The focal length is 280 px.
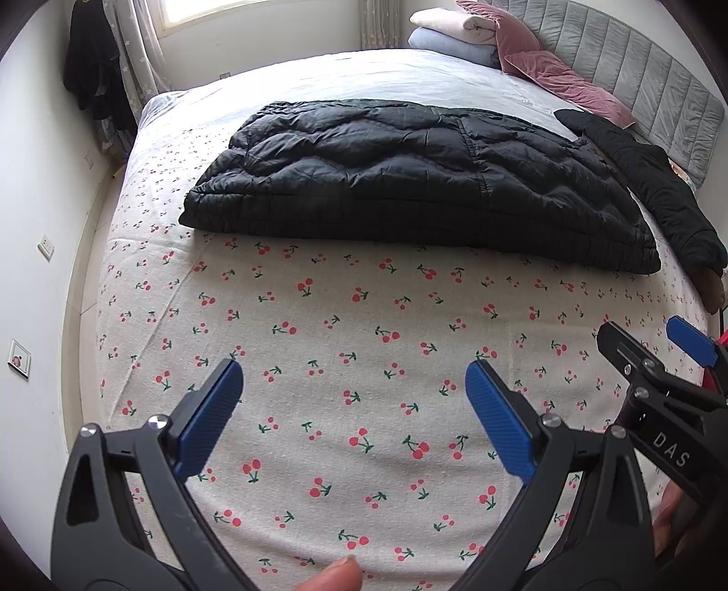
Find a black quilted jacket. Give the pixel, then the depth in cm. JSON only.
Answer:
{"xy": [409, 181], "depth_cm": 21.8}

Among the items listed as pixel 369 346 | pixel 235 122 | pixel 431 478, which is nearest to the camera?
pixel 431 478

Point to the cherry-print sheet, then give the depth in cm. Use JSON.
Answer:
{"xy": [345, 363], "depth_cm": 20.1}

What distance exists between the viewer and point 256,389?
189 mm

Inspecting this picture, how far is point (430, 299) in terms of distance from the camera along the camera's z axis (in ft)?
0.758

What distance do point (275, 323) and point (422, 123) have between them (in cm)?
24.6

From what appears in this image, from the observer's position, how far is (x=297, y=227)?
24.8 cm

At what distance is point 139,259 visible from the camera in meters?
0.250

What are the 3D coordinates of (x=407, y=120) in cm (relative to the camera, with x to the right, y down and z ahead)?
(5.6, -17.8, 25.5)

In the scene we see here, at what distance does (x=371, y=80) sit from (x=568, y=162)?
0.608m

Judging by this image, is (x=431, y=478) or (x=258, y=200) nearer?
(x=431, y=478)

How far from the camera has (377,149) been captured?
234mm

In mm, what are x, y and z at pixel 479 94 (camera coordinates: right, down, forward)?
(346, -534, 581)

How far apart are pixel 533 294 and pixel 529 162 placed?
134mm

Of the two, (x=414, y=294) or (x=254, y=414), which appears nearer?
(x=254, y=414)

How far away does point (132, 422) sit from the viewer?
0.517 feet

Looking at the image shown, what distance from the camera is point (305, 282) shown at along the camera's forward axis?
241mm

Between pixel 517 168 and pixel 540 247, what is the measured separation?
0.081 meters

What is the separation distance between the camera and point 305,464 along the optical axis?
16.1cm
